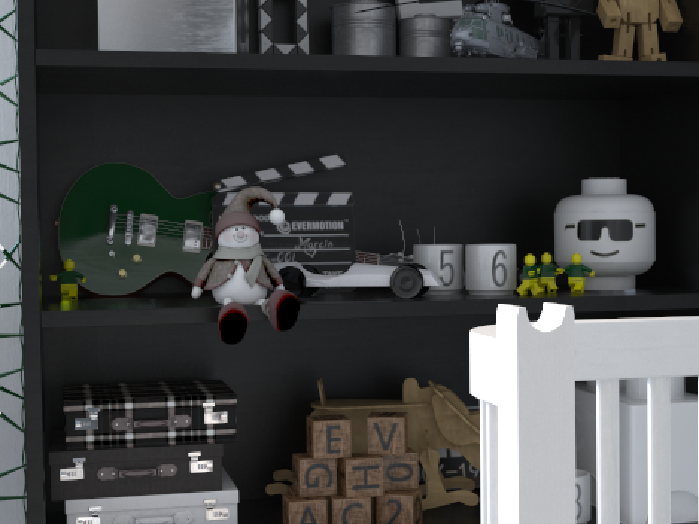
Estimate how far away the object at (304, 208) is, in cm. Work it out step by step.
Opposite edges: (210, 214), (354, 214)
Actual size ≈ 20.1 cm
Size in pixels = 354 - 210 = 144 px
Focal length ≈ 1320 px
Depth = focal length * actual size / size in pixels = 1320 * 20.1 / 144 = 184.3 cm
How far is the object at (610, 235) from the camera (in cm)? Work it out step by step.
Opposite edges: (604, 177), (604, 292)
Actual size ≈ 16.1 cm
Size in pixels = 292 - 177 = 115 px
Depth = focal length * actual size / size in pixels = 1320 * 16.1 / 115 = 184.8 cm
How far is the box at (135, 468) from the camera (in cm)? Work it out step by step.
Opposite edges: (48, 473), (222, 470)
Actual size ≈ 22.8 cm
Size in pixels = sqrt((222 - 48)^2 + (473 - 470)^2) = 174 px
Depth = focal length * actual size / size in pixels = 1320 * 22.8 / 174 = 173.0 cm
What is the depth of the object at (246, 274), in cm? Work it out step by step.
Opposite edges: (240, 189), (239, 343)
Actual size ≈ 18.3 cm
Size in pixels = sqrt((240 - 239)^2 + (343 - 189)^2) = 154 px
Depth = focal length * actual size / size in pixels = 1320 * 18.3 / 154 = 156.9 cm
